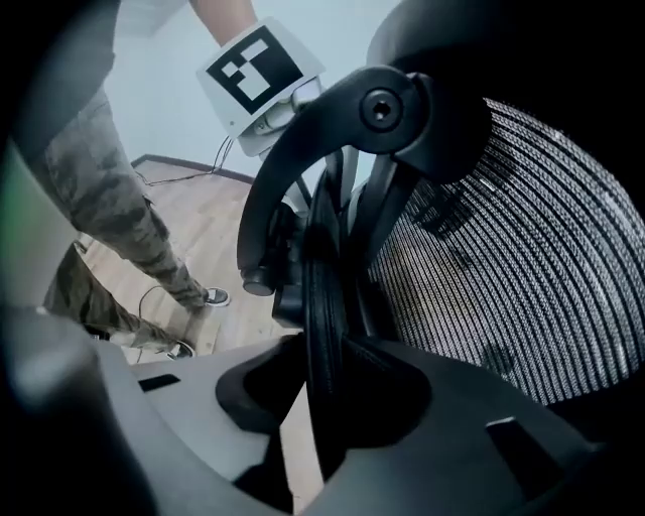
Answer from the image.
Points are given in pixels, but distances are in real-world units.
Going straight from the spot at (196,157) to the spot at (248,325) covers 185 centimetres.
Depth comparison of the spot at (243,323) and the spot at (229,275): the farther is the spot at (229,275).
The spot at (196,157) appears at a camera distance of 121 centimetres.
